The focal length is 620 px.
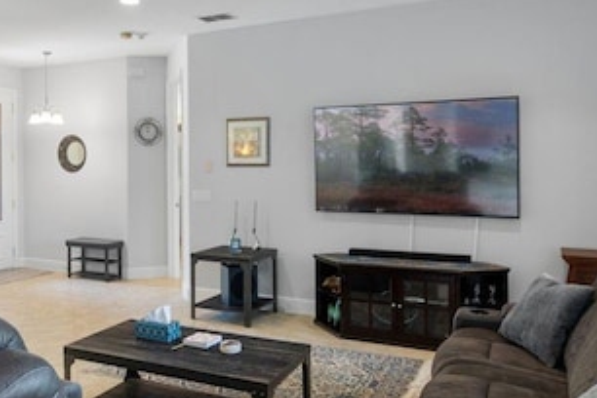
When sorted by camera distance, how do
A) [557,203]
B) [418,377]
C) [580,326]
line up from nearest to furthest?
[580,326]
[418,377]
[557,203]

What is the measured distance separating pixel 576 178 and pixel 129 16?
381cm

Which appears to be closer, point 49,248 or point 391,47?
point 391,47

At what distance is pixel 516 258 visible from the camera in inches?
201

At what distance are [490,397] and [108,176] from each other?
5.85 meters

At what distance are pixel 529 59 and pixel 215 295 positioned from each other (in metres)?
3.50

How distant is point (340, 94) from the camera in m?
5.55

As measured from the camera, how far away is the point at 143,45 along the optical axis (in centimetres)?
667

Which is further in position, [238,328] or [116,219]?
[116,219]

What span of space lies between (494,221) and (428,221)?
495 mm

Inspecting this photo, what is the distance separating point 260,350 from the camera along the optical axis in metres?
3.22

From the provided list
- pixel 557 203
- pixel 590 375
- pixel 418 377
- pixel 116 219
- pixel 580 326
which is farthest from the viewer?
pixel 116 219

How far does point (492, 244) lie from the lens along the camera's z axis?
5150 millimetres

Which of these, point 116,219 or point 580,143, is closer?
point 580,143

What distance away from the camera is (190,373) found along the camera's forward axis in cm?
290

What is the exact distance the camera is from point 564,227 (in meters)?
5.01

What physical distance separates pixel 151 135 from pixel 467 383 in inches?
214

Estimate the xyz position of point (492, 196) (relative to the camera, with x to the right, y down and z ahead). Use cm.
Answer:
(147, -4, 509)

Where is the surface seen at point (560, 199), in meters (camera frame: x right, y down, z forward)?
(1.93, -0.01, 5.00)

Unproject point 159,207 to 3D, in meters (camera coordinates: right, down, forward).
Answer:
(-1.74, 0.10, 7.50)

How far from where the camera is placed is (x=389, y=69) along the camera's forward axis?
5374 millimetres

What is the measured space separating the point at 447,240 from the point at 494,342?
1932mm

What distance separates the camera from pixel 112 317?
5.54m
